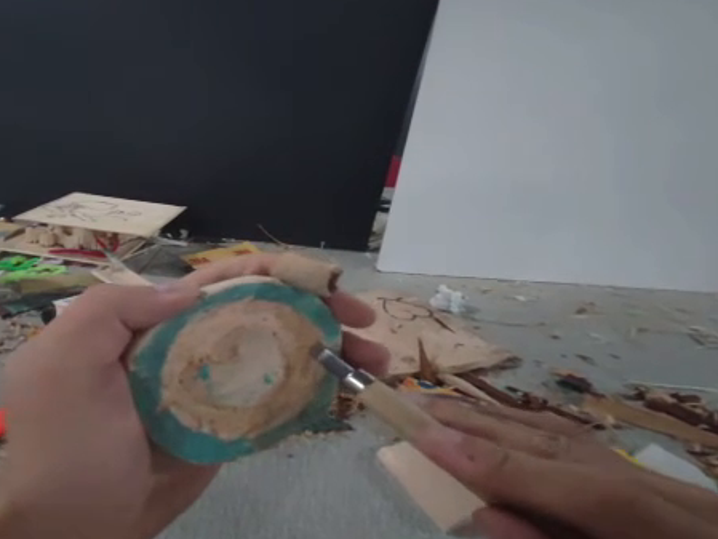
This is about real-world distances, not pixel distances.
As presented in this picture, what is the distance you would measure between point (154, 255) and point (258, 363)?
0.710 metres

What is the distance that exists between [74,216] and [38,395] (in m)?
0.706

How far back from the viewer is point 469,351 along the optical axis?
0.613 m

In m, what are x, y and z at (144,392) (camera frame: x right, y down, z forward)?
(-0.060, 0.046, 0.133)

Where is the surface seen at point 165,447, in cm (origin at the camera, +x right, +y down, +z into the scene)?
(-5.5, 6.7, 13.7)

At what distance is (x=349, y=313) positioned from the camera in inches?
6.78

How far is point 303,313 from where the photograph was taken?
16.5 centimetres

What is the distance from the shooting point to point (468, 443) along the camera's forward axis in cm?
14.5

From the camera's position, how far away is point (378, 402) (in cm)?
15.9

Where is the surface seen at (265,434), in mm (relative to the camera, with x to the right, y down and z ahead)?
(-30, 68, 157)

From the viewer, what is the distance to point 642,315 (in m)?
0.867

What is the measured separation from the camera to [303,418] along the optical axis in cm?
16.6

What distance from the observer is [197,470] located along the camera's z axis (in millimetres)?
159

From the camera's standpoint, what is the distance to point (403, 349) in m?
0.585
